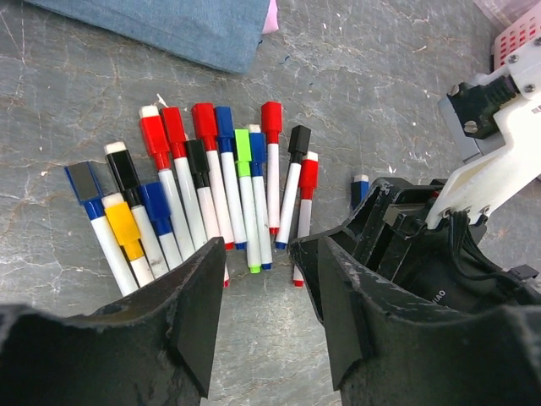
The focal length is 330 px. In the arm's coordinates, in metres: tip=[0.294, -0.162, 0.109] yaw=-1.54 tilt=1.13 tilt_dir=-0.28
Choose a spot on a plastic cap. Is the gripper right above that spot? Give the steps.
Plastic cap: at (172, 117)
Spot straight below the gripper: (195, 249)
Offset right in the image ~ -0.025 m
Offset up in the image ~ 0.085 m
Image right, in the arm's axes = (cos(yaw), sin(yaw)) = (cos(-1.54), sin(-1.54)) = (0.031, -1.000)
Image up, in the arm's axes = (-sin(yaw), cos(yaw)) = (1.000, 0.031)
Move = offset right * image right + offset up * image up = -0.025 * (0.031, -1.000) + 0.085 * (1.000, 0.031) = (0.084, 0.028) m
New position = tip + move = (0.294, -0.162) + (0.084, 0.028) = (0.378, -0.134) m
Length of the move = sqrt(0.084**2 + 0.028**2) = 0.089 m
Lined up (within 0.02 m)? 0.089 >= 0.02, so no
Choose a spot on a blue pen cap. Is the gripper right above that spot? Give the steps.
Blue pen cap: at (153, 194)
Spot straight below the gripper: (195, 249)
Offset right in the image ~ -0.033 m
Offset up in the image ~ 0.034 m
Image right, in the arm's axes = (cos(yaw), sin(yaw)) = (cos(-1.54), sin(-1.54)) = (0.031, -1.000)
Image up, in the arm's axes = (-sin(yaw), cos(yaw)) = (1.000, 0.031)
Move = offset right * image right + offset up * image up = -0.033 * (0.031, -1.000) + 0.034 * (1.000, 0.031) = (0.033, 0.034) m
New position = tip + move = (0.294, -0.162) + (0.033, 0.034) = (0.327, -0.128) m
Length of the move = sqrt(0.033**2 + 0.034**2) = 0.047 m
Lined up (within 0.02 m)? 0.047 >= 0.02, so no
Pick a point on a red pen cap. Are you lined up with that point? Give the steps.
Red pen cap: at (204, 110)
Spot straight below the gripper: (195, 249)
Offset right in the image ~ -0.003 m
Offset up in the image ~ 0.096 m
Image right, in the arm's axes = (cos(yaw), sin(yaw)) = (cos(-1.54), sin(-1.54)) = (0.031, -1.000)
Image up, in the arm's axes = (-sin(yaw), cos(yaw)) = (1.000, 0.031)
Move = offset right * image right + offset up * image up = -0.003 * (0.031, -1.000) + 0.096 * (1.000, 0.031) = (0.096, 0.006) m
New position = tip + move = (0.294, -0.162) + (0.096, 0.006) = (0.390, -0.156) m
Length of the move = sqrt(0.096**2 + 0.006**2) = 0.096 m
Lined up (within 0.02 m)? 0.096 >= 0.02, so no
